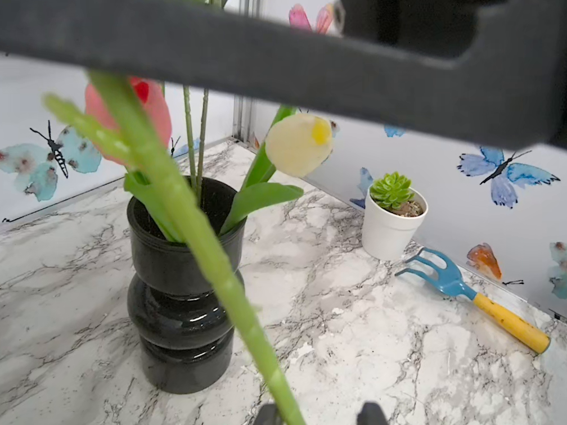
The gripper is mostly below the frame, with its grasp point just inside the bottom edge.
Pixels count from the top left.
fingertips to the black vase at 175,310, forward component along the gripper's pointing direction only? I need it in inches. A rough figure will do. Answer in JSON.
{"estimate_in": 7}

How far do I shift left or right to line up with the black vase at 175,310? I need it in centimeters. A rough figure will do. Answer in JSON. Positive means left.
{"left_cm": 12}

